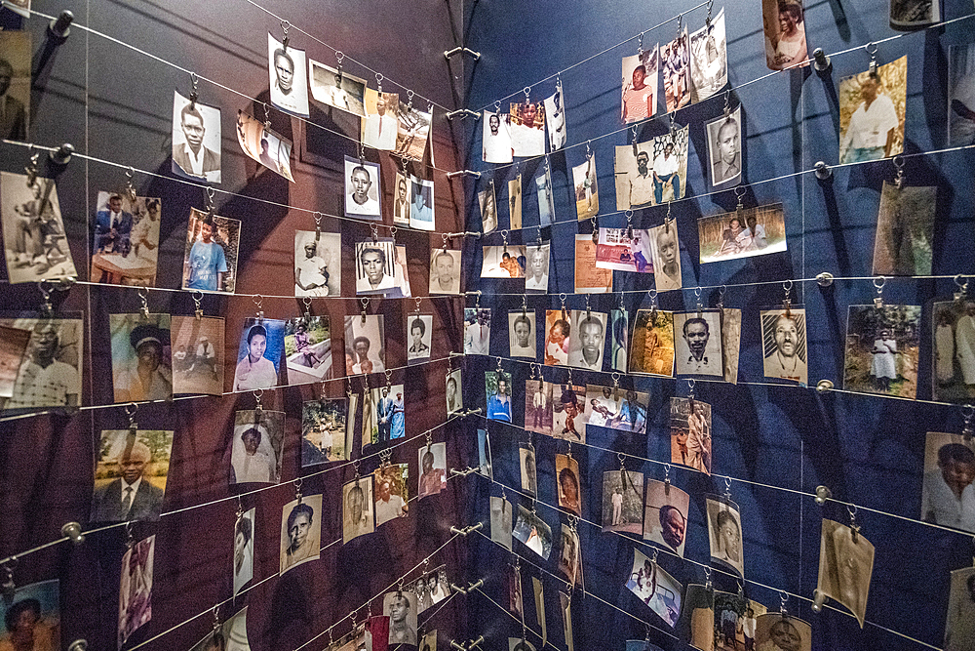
<question>I want to know how far the hanging photograph seen at x=873, y=113 is from the camera.</question>
<answer>roughly 767 mm</answer>
<question>I want to know how far the black and white portrait photograph seen at x=845, y=567 is from the camera.</question>
<answer>roughly 805 mm</answer>
<question>I want to know how far the point at x=242, y=228 is from the camera.</question>
<answer>roughly 908 mm</answer>
<question>I want to know how far the point at x=174, y=448 is from the camera.</question>
<answer>roughly 836 mm</answer>
<question>I want to know how far the point at x=212, y=345 is from the camera.</question>
<answer>roughly 859 mm</answer>
<question>I want to know how far the point at x=62, y=488 is from the camera.</question>
<answer>roughly 733 mm</answer>
<question>How far is it from the black and white portrait photograph seen at x=845, y=567 over to the hanging photograph seen at x=873, y=113?</question>
<answer>roughly 607 mm</answer>
